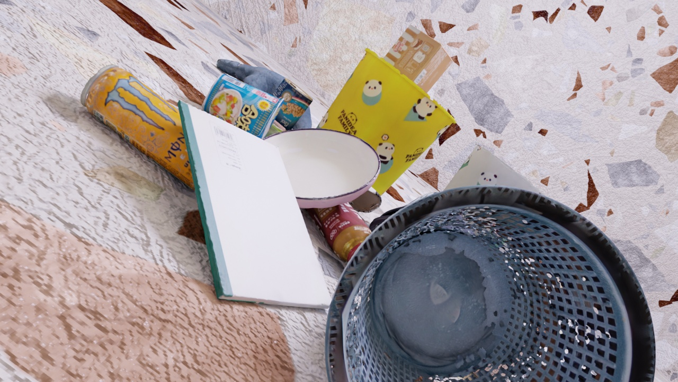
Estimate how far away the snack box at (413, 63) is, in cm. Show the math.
Opposite edges: (398, 39), (442, 74)
True size ≈ 11.7 cm
Size in the image = sqrt((442 - 398)^2 + (74 - 39)^2) = 56 px
Focal length ≈ 490 px
Distance from the camera = focal length * true size / size in the image = 490 * 11.7 / 56 = 102.4 cm
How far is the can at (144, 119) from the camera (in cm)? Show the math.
Opposite edges: (80, 97), (193, 180)
True size ≈ 14.7 cm
Size in the image = sqrt((193 - 80)^2 + (180 - 97)^2) = 140 px
Distance from the camera = focal length * true size / size in the image = 490 * 14.7 / 140 = 51.5 cm
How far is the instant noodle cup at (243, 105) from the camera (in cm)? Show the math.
Opposite edges: (209, 90), (273, 121)
True size ≈ 11.9 cm
Size in the image = sqrt((273 - 209)^2 + (121 - 90)^2) = 71 px
Distance from the camera = focal length * true size / size in the image = 490 * 11.9 / 71 = 82.1 cm
